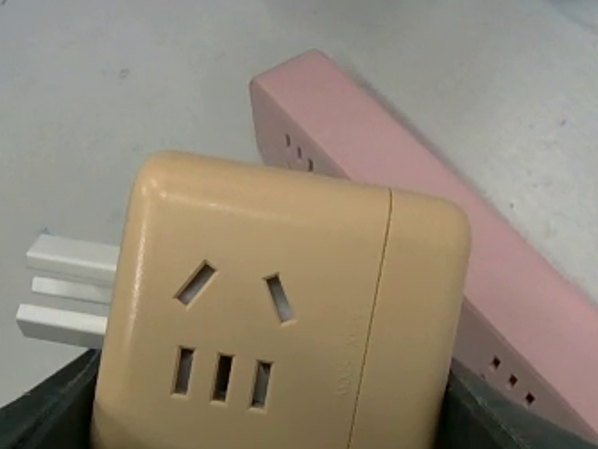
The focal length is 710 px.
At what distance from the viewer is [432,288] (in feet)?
0.364

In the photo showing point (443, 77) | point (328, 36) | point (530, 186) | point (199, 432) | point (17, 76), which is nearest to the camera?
point (199, 432)

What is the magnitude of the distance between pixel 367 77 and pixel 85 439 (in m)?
0.199

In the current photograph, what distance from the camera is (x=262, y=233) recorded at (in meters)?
0.111

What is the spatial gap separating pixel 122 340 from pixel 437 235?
0.173ft

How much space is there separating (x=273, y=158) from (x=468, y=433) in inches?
6.62

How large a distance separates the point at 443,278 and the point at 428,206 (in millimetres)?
12

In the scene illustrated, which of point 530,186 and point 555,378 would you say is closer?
point 555,378

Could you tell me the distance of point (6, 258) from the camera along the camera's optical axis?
30.4cm

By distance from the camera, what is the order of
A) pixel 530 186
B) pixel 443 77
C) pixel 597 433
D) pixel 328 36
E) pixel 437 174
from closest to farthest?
pixel 597 433, pixel 437 174, pixel 530 186, pixel 443 77, pixel 328 36

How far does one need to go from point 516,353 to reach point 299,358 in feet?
0.291

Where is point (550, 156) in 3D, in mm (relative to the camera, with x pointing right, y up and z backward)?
(85, 23, -244)

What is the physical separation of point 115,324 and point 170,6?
0.803ft

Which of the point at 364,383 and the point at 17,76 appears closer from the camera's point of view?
the point at 364,383

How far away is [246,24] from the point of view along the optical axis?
12.09 inches

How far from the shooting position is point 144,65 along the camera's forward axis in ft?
1.043

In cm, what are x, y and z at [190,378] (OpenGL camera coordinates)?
(-1.7, -2.4, -10.9)

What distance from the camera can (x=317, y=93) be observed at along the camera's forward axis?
22.9cm

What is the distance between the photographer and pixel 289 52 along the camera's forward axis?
0.294 m

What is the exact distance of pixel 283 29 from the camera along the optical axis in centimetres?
30.0

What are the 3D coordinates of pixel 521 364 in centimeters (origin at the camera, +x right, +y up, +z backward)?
(5.6, -3.6, -17.8)

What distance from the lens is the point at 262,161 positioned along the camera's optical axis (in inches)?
10.94

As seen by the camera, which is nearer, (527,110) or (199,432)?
(199,432)
